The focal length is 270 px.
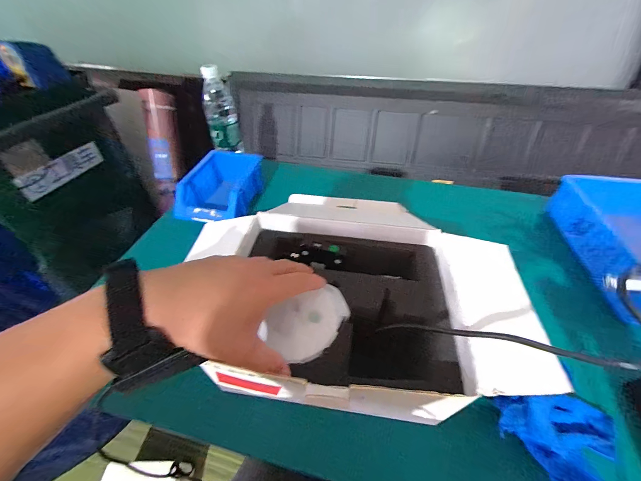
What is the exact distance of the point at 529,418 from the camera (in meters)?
0.29

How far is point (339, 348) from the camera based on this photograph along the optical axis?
0.952 ft

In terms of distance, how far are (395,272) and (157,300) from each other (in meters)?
0.28

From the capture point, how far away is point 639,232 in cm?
48.0

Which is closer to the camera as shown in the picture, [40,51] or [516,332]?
[516,332]

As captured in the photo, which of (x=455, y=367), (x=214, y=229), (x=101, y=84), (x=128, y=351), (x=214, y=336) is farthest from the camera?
(x=101, y=84)

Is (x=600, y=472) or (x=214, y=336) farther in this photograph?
(x=600, y=472)

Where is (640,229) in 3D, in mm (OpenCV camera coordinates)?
(572, -20, 481)

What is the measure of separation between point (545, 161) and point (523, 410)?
83.2 centimetres

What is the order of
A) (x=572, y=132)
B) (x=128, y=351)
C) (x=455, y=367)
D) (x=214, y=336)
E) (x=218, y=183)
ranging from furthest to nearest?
(x=572, y=132) → (x=218, y=183) → (x=455, y=367) → (x=214, y=336) → (x=128, y=351)

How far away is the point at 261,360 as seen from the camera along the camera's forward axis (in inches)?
9.50

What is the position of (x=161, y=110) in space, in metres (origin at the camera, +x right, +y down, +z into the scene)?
(-0.755, -0.618, 1.280)

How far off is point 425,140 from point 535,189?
373 millimetres

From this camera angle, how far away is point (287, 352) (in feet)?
0.90

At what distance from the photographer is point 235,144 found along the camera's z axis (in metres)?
0.69

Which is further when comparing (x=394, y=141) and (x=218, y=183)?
(x=394, y=141)

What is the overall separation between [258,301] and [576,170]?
1067 millimetres

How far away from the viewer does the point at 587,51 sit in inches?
41.26

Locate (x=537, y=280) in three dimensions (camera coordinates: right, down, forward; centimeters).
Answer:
(37.1, 6.9, 46.1)

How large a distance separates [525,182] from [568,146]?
0.485ft

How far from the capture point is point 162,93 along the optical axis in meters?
1.24

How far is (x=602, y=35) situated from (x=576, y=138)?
53.5 cm

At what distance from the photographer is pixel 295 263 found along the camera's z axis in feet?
1.02
